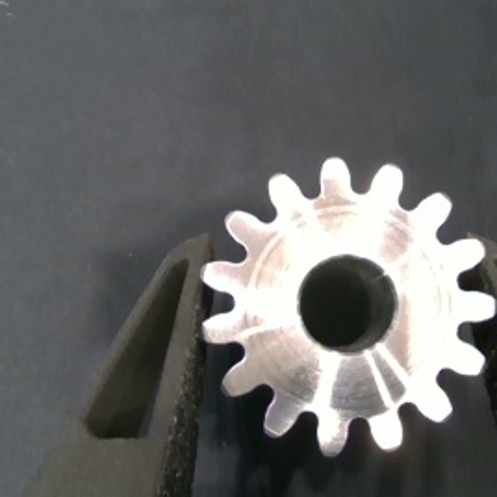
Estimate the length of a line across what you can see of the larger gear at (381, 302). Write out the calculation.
Physical span ≈ 4.4 cm
Opposite edges: (212, 318), (480, 293)
Span in pixels = √((480 - 212)² + (318 - 293)²) = 269 px
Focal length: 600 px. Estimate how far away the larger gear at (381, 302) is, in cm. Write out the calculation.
Depth = focal length × physical span / span in pixels = 600 × 4.4 / 269 = 9.8 cm
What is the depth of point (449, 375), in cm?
15.0
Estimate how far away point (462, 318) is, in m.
0.097
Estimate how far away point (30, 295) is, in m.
0.143
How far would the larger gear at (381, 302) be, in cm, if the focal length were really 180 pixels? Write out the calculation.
Depth = focal length × physical span / span in pixels = 180 × 4.4 / 269 = 2.9 cm
